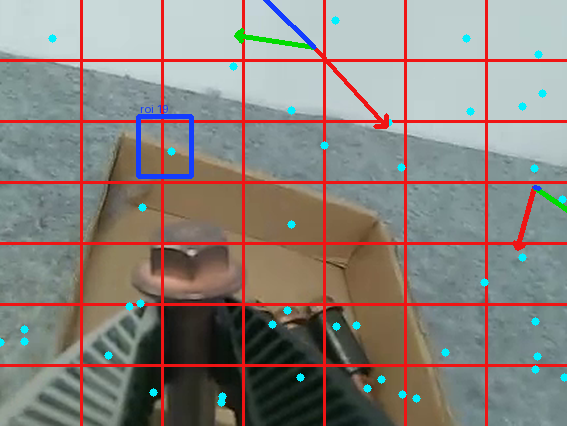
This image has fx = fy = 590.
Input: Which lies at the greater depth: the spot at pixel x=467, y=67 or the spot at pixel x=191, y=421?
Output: the spot at pixel x=467, y=67
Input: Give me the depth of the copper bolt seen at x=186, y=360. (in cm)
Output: roughly 11.7 cm
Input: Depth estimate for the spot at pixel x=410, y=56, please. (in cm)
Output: roughly 61.9 cm
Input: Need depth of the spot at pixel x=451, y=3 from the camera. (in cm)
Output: roughly 59.0 cm
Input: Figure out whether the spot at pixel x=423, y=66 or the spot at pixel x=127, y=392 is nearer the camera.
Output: the spot at pixel x=127, y=392
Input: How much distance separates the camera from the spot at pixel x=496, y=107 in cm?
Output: roughly 68.9 cm
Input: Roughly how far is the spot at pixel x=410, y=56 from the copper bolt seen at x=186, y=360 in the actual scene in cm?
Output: roughly 55.6 cm
